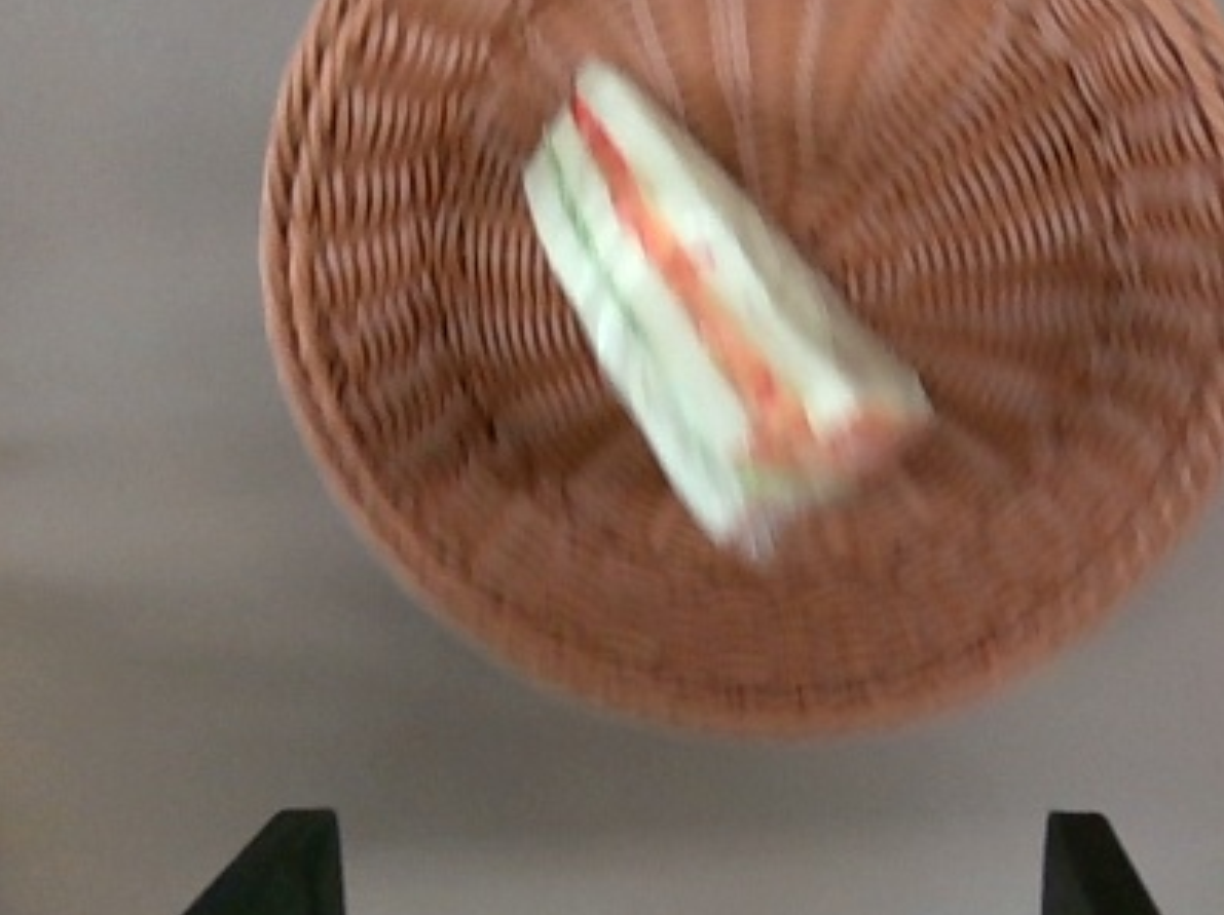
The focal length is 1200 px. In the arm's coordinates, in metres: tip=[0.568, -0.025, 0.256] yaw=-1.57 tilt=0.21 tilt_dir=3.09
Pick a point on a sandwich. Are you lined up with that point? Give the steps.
Sandwich: at (716, 346)
Going straight down, the gripper lands at: (743, 467)
Error right in the image ≈ -0.007 m
Error up in the image ≈ 0.024 m
Image right, in the arm's axes = (cos(yaw), sin(yaw)) = (cos(-1.57), sin(-1.57)) = (0.001, -1.000)
Image up, in the arm's axes = (-sin(yaw), cos(yaw)) = (1.000, 0.001)
Move = error right × image right + error up × image up = -0.007 × (0.001, -1.000) + 0.024 × (1.000, 0.001) = (0.024, 0.007) m
New position = tip + move = (0.568, -0.025) + (0.024, 0.007) = (0.592, -0.018) m
Length of the move = √(0.024² + 0.007²) = 0.025 m
Lined up (within 0.02 m)? 0.025 ≥ 0.02, so no
